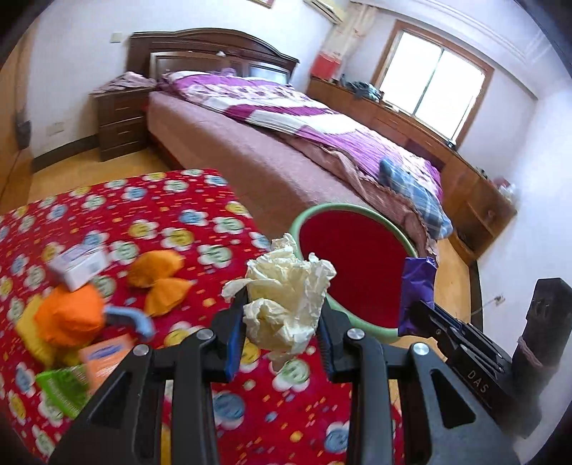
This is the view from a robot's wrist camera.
Camera distance of the tablecloth at pixel (171, 211)? Use meters.
=> 0.28 meters
Say whether the cream-white crumpled paper at pixel (286, 304) is located less than 0.04 meters from the camera that shot this. True or false?
=> false
distance camera pixel (299, 94)
Use meters.
=> 2.15 meters
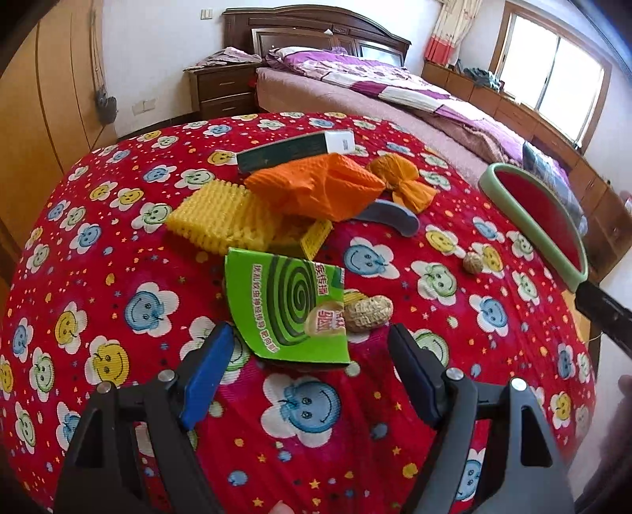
Camera distance of the green spiral-print card at pixel (288, 305)? Use meters.
=> 0.11 meters
Say whether the dark wooden bed at pixel (355, 91) is located less than 0.7 meters from the camera that shot this. True or false?
=> false
distance camera the red smiley-print cloth desk at pixel (118, 245)
Use meters.
=> 0.14 meters
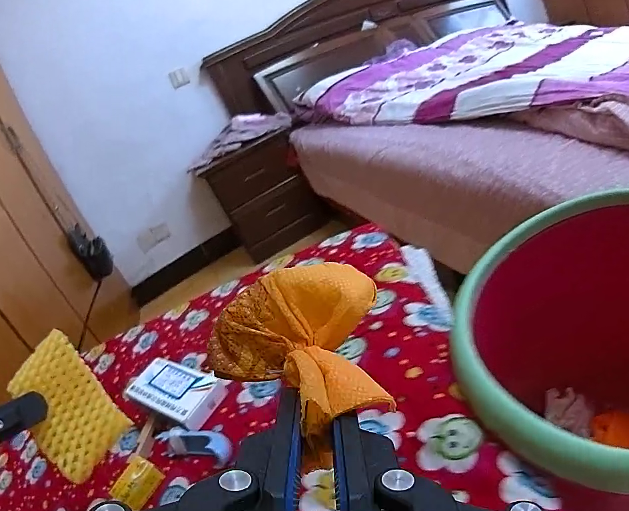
Camera distance of pixel (338, 230)? Use meters.
=> 1.83 meters
Say whether the yellow packet at pixel (139, 481) is located less than 0.2 meters from the camera that shot this. True or false?
=> false
distance camera pixel (356, 98)
Use meters.
=> 1.57 meters
